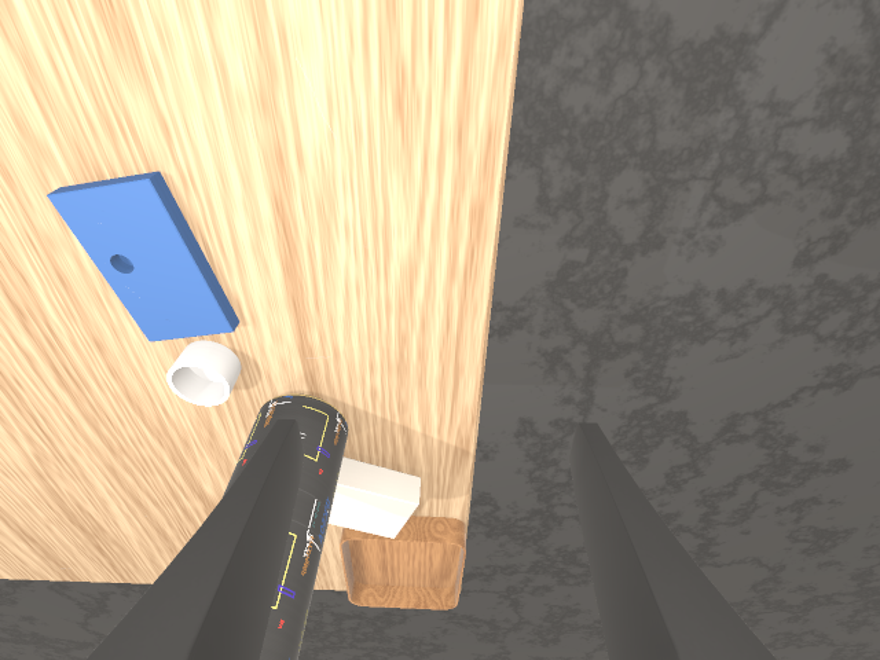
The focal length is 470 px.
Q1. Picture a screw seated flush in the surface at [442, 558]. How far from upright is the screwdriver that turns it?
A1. Approximately 0 degrees

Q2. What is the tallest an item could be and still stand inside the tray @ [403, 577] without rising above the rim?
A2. Approximately 1.7 centimetres

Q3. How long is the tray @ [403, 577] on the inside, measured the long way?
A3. Approximately 11.1 centimetres

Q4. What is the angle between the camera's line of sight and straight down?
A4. Approximately 38 degrees

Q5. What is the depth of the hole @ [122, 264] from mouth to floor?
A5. Approximately 0.7 centimetres

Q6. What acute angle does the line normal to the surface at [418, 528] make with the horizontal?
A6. Approximately 0 degrees

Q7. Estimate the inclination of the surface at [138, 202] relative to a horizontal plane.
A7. Approximately 0 degrees

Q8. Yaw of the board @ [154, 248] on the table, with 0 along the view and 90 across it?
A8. Approximately 11 degrees

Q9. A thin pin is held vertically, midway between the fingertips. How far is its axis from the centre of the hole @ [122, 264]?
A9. Approximately 14.2 centimetres

